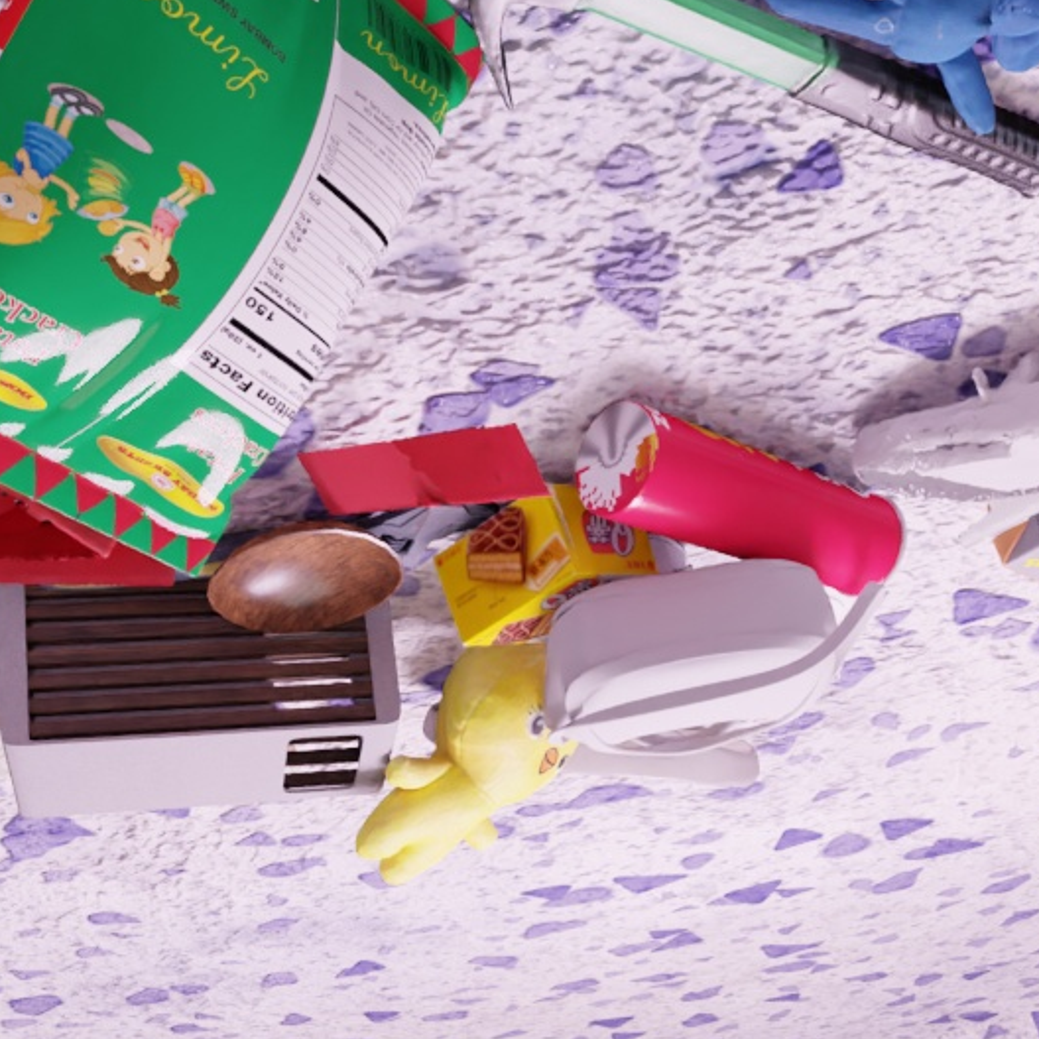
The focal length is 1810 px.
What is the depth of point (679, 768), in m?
1.29
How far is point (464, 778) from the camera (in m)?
1.15
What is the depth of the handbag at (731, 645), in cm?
113.8
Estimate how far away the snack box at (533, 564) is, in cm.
110.4
